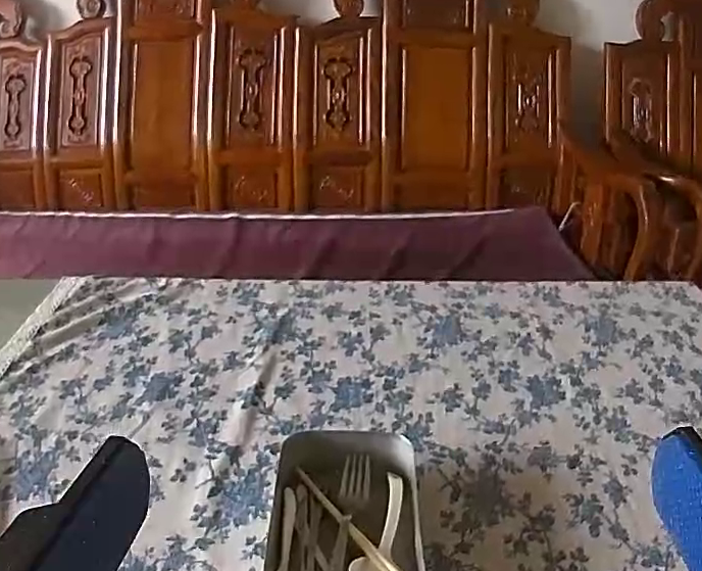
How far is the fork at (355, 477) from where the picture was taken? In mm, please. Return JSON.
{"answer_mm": 570}
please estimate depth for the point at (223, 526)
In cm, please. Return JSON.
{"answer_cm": 53.7}
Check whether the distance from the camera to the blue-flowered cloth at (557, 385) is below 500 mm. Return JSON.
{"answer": false}
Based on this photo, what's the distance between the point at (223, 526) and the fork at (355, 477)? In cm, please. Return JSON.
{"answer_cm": 13.1}
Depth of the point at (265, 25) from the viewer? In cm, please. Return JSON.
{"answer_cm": 147.5}
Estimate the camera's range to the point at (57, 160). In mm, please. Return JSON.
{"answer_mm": 1566}
